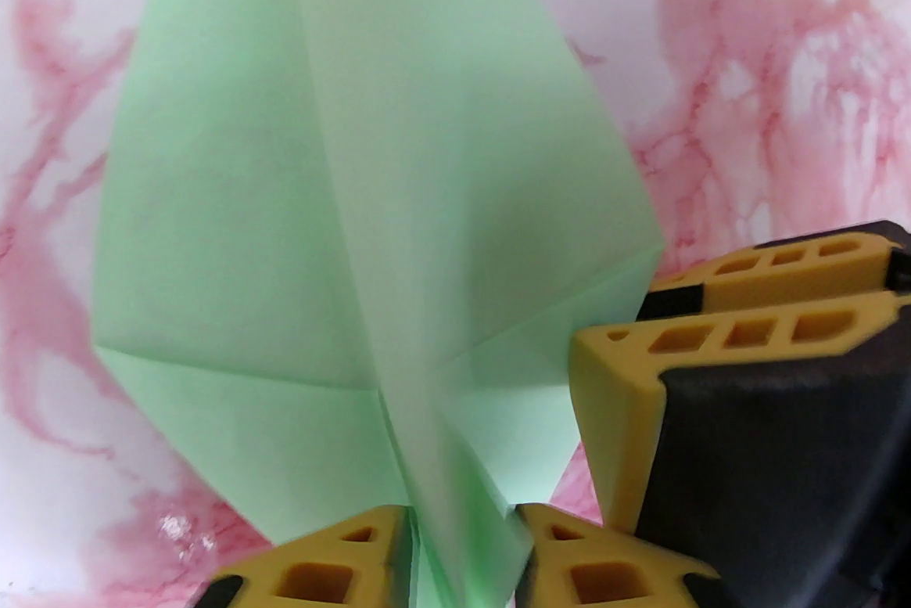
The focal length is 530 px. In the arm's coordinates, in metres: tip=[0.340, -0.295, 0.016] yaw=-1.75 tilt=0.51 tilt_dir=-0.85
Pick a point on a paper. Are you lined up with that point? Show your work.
Paper: pixel (374, 192)
Where the gripper would land: (415, 486)
Offset right in the image ≈ -0.007 m
Offset up in the image ≈ 0.058 m
Image right, in the arm's axes = (cos(yaw), sin(yaw)) = (cos(-1.75), sin(-1.75)) = (-0.178, -0.984)
Image up, in the arm's axes = (-sin(yaw), cos(yaw)) = (0.984, -0.178)
Move = offset right * image right + offset up * image up = -0.007 * (-0.178, -0.984) + 0.058 * (0.984, -0.178) = (0.058, -0.003) m
Target = tip + move = (0.340, -0.295) + (0.058, -0.003) = (0.398, -0.298) m
Length of the move = sqrt(0.058^2 + (-0.003)^2) = 0.058 m
Lined up (within 0.02 m)? 0.058 >= 0.02, so no
